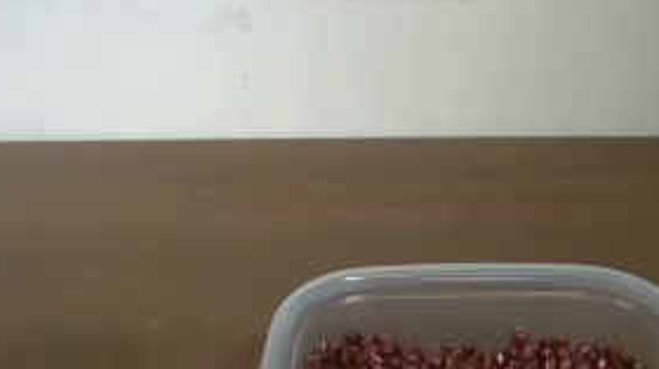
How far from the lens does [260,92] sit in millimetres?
618

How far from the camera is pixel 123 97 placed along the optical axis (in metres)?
0.625

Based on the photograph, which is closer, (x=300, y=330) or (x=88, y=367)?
(x=300, y=330)

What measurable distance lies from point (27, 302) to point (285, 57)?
26.8 centimetres

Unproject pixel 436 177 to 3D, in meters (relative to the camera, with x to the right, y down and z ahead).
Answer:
(0.080, -0.005, 0.560)

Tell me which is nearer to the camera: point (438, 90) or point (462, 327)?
point (462, 327)

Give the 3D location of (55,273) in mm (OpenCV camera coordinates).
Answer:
(-159, 53, 464)

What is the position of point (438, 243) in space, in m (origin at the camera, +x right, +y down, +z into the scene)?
(0.070, 0.037, 0.477)

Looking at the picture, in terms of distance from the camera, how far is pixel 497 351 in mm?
313

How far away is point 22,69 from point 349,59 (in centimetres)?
25.1

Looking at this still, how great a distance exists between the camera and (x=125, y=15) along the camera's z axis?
1.957ft

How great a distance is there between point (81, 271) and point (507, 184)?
0.291 m

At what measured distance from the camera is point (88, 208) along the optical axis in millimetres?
537

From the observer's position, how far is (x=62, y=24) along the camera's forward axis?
0.602m

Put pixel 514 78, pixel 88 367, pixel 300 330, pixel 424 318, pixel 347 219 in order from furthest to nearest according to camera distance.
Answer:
pixel 514 78 > pixel 347 219 > pixel 88 367 > pixel 424 318 > pixel 300 330

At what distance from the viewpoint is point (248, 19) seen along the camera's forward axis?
23.36 inches

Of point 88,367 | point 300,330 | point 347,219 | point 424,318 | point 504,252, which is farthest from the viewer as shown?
point 347,219

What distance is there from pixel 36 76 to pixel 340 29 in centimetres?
23.7

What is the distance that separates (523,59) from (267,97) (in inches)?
8.05

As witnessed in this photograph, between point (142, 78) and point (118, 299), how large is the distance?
0.762ft

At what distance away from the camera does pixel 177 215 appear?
0.525 metres

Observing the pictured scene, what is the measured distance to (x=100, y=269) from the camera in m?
0.468

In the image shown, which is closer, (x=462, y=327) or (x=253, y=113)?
(x=462, y=327)
